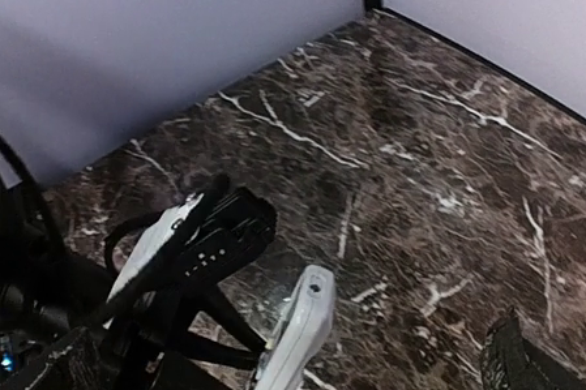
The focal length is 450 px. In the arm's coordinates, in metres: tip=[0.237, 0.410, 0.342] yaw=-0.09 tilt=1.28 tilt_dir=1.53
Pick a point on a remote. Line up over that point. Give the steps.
Remote: pixel (298, 337)
Where the gripper would land: below the image
Gap right in the image ≈ -0.012 m
Gap up in the image ≈ 0.043 m
Image right, in the arm's axes = (cos(yaw), sin(yaw)) = (cos(-0.09), sin(-0.09)) = (0.996, -0.090)
Image up, in the arm's axes = (-sin(yaw), cos(yaw)) = (0.090, 0.996)
Move = gap right × image right + gap up × image up = -0.012 × (0.996, -0.090) + 0.043 × (0.090, 0.996) = (-0.008, 0.044) m
Target = tip + move = (0.237, 0.410) + (-0.008, 0.044) = (0.229, 0.454) m
Distance to move = √((-0.008)² + 0.044²) = 0.045 m
Lined up to begin with (within 0.02 m)? 0.045 ≥ 0.02, so no
